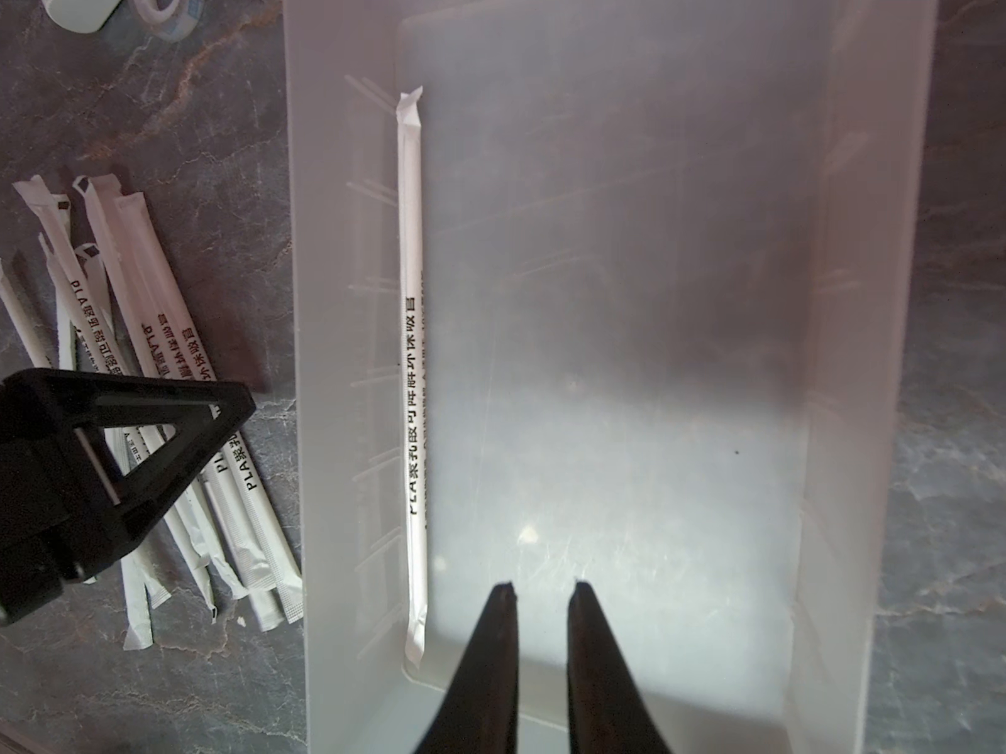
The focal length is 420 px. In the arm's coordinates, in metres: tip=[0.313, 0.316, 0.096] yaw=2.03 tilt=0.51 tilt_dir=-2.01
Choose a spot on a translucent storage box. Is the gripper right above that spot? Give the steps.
Translucent storage box: at (673, 152)
Where the gripper would land: (605, 492)
Error right in the picture ≈ 0.023 m
Error up in the picture ≈ 0.120 m
Picture right, in the arm's axes = (cos(yaw), sin(yaw)) = (cos(2.03), sin(2.03)) = (-0.443, 0.896)
Picture up, in the arm's axes = (-sin(yaw), cos(yaw)) = (-0.896, -0.443)
Move = error right × picture right + error up × picture up = 0.023 × (-0.443, 0.896) + 0.120 × (-0.896, -0.443) = (-0.118, -0.033) m
Target = tip + move = (0.313, 0.316) + (-0.118, -0.033) = (0.195, 0.283) m
Length of the move = √((-0.118)² + (-0.033)²) = 0.123 m
Lined up (within 0.02 m)? 0.123 ≥ 0.02, so no
